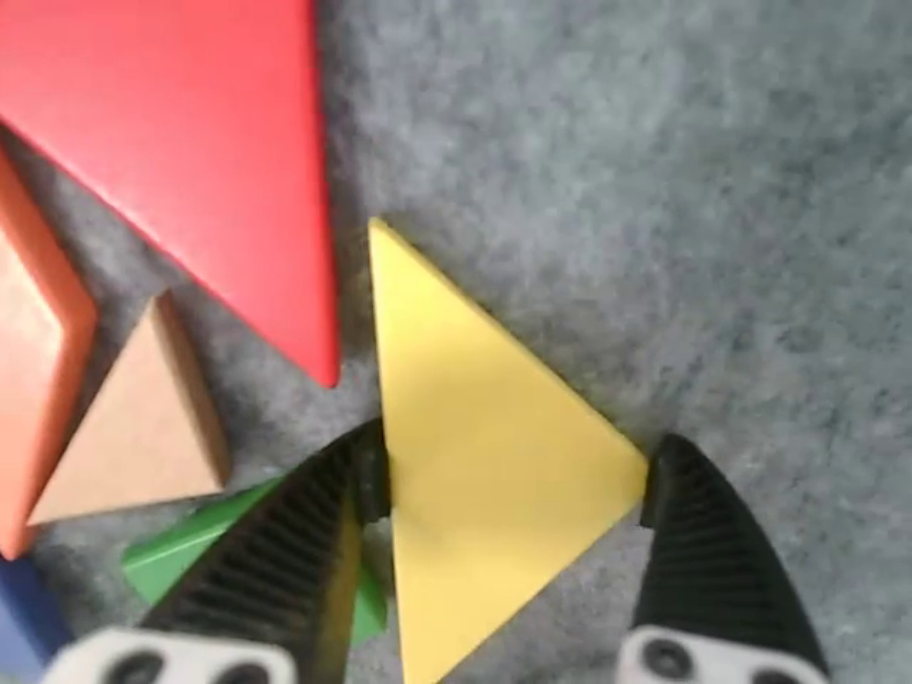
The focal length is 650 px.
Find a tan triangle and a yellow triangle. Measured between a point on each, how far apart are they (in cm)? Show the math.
Tan triangle: pixel (147, 445), depth ≈ 10.6 cm
Yellow triangle: pixel (510, 476), depth ≈ 11.5 cm
Difference across the image ≈ 6.1 cm
Depth difference = 11.5 - 10.6 = 0.9 cm
Distance = sqrt(difference across the image^2 + depth difference^2) = sqrt(6.1^2 + 0.9^2) = 6.2 cm
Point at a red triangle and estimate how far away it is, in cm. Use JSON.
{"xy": [178, 107], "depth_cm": 9.0}
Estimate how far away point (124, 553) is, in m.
0.124
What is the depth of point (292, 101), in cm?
9.0
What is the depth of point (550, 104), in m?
0.096
